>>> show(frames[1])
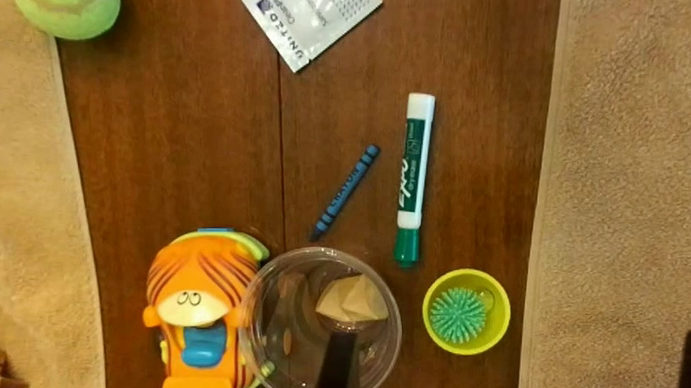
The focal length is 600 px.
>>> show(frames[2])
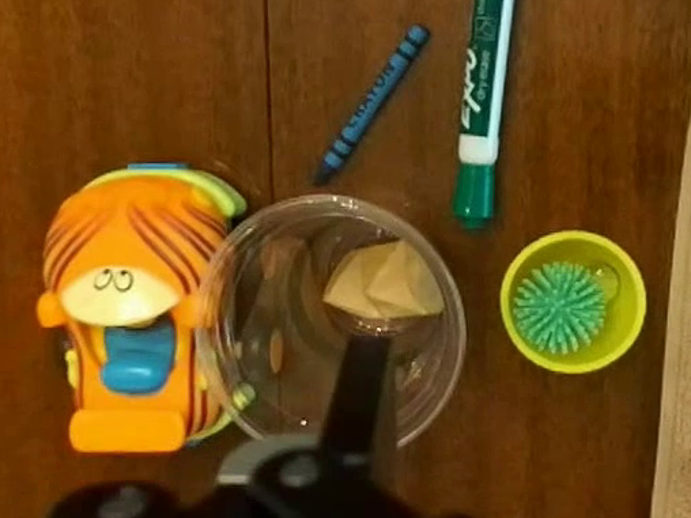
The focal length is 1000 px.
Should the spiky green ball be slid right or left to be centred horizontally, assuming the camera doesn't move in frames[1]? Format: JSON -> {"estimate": "left"}
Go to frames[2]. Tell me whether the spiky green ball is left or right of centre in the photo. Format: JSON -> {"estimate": "right"}
